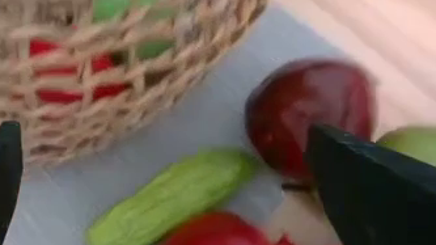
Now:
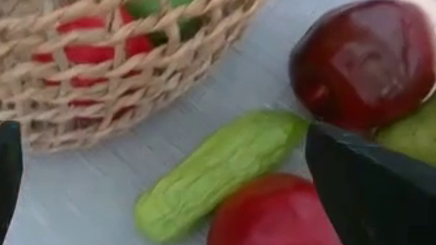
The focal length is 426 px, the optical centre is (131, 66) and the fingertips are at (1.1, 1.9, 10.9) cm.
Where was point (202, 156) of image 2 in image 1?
[156, 188]
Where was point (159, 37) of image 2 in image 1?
[125, 84]
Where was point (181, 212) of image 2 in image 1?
[131, 238]
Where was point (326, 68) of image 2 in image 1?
[276, 119]
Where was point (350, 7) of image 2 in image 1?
[305, 65]
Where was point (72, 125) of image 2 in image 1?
[38, 150]
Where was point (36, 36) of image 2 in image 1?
[10, 78]
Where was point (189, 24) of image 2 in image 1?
[154, 75]
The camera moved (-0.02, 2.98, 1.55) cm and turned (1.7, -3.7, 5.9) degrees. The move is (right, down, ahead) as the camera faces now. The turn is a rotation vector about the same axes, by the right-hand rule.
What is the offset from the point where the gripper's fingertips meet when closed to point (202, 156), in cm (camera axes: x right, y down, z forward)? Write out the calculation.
Same point in image 1: (156, 188)
Lens distortion: small
With the camera's turn undone = (156, 188) rotated by (-1.7, 3.7, -5.9) degrees = (197, 198)
Parallax in y = 198 − 156 = 42 px
Pixels from centre = 198 − 66 = 132 px
Depth = (focal length × move down − pixels from centre × move ahead) ÷ parallax = (426 × 2.98 − 132 × 1.55) ÷ 42 = (1269.48 − 204.6) ÷ 42 = 1064.88 ÷ 42 = 25.4 cm
Right of the camera = (x − centre x) × depth ÷ focal length = (202 − 131) × 25.4 ÷ 426 = 4.2 cm
Down from the camera = (y − centre y) × depth ÷ focal length = (156 − 66) × 25.4 ÷ 426 = 5.4 cm
Offset = (right, down, depth) − fingertips = (4.2, 5.4, 25.4) − (1.1, 1.9, 10.9) = (3.1, 3.5, 14.5) cm
Would the fingertips close on that exact spot? no
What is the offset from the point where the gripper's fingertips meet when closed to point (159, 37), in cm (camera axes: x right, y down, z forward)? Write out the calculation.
Same point in image 1: (125, 84)
Lens distortion: small
With the camera's turn undone = (125, 84) rotated by (-1.7, 3.7, -5.9) degrees = (155, 96)
Parallax in y = 96 − 37 = 59 px
Pixels from centre = 96 − 66 = 30 px
Depth = (focal length × move down − pixels from centre × move ahead) ÷ parallax = (426 × 2.98 − 30 × 1.55) ÷ 59 = (1269.48 − 46.5) ÷ 59 = 1222.98 ÷ 59 = 20.7 cm
Right of the camera = (x − centre x) × depth ÷ focal length = (159 − 131) × 20.7 ÷ 426 = 1.4 cm
Down from the camera = (y − centre y) × depth ÷ focal length = (37 − 66) × 20.7 ÷ 426 = -1.4 cm
Offset = (right, down, depth) − fingertips = (1.4, -1.4, 20.7) − (1.1, 1.9, 10.9) = (0.3, -3.3, 9.8) cm
Would the fingertips close on that exact spot? no
